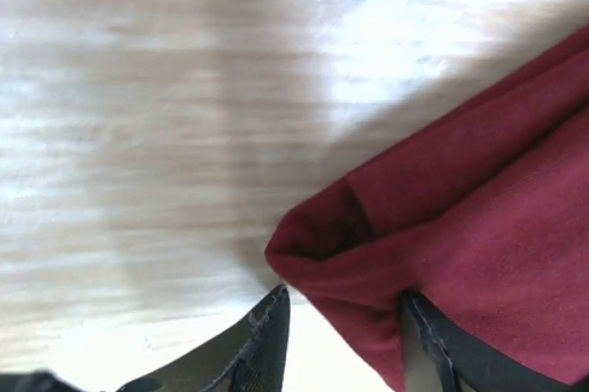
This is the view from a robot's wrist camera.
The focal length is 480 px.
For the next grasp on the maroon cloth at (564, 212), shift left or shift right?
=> Right.
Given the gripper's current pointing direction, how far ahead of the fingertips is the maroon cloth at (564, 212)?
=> 1.8 cm.
